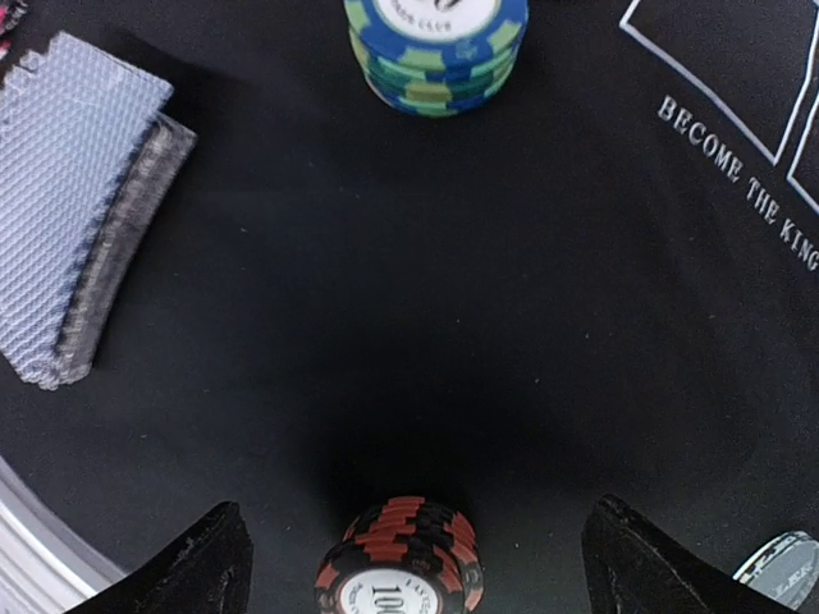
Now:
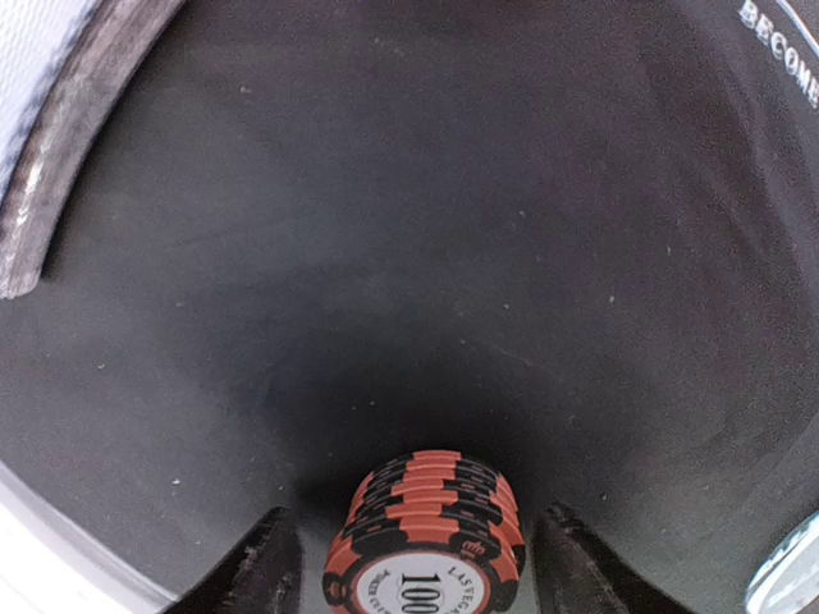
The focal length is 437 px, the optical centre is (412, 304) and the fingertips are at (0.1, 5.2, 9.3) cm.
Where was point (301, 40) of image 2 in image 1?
[284, 188]
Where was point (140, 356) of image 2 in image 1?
[173, 427]
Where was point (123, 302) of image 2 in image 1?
[159, 387]
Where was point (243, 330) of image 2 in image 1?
[256, 410]
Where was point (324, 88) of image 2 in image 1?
[305, 230]
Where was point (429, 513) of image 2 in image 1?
[386, 539]
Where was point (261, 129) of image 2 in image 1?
[258, 261]
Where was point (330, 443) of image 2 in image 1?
[325, 492]
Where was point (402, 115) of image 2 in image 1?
[365, 250]
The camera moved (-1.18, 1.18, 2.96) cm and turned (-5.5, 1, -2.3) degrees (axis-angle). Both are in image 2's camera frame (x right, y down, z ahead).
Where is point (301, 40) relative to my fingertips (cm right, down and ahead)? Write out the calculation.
In image 1: (284, 188)
Lens distortion: too large to triangulate
Depth ~ 7.7 cm
Right of the camera ~ -2.3 cm
Down from the camera ~ -5.4 cm
From the fingertips = (right, down, depth) - fingertips = (-2.3, -5.4, 7.7) - (0.1, 5.2, 9.3) = (-2.4, -10.6, -1.6) cm
Between the fingers? no
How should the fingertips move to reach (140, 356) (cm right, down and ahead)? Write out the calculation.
In image 1: (173, 427)
Lens distortion: too large to triangulate
Depth ~ 9.0 cm
Right of the camera ~ -6.5 cm
Down from the camera ~ 1.2 cm
From the fingertips = (right, down, depth) - fingertips = (-6.5, 1.2, 9.0) - (0.1, 5.2, 9.3) = (-6.6, -4.0, -0.3) cm
Between the fingers? no
